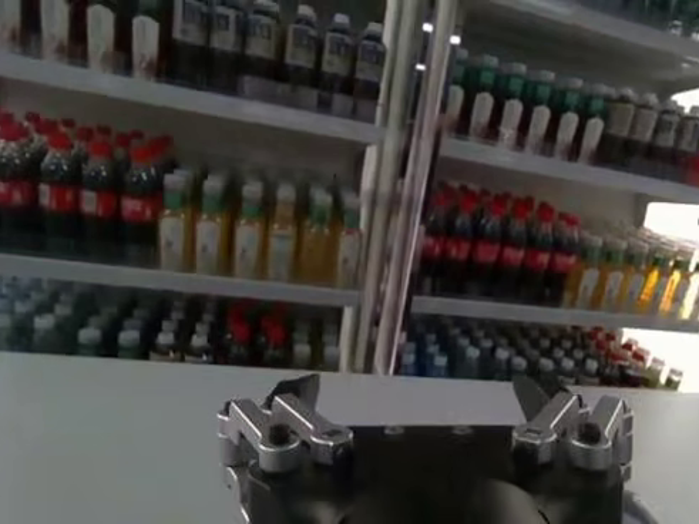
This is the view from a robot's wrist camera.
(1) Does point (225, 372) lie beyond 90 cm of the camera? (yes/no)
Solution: no
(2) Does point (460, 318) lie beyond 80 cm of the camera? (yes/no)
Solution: yes
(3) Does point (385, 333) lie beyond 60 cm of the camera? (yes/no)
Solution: yes
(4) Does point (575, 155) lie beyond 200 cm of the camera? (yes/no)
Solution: no
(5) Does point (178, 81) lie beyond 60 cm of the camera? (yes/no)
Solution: yes
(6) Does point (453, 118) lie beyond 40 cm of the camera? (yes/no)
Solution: yes
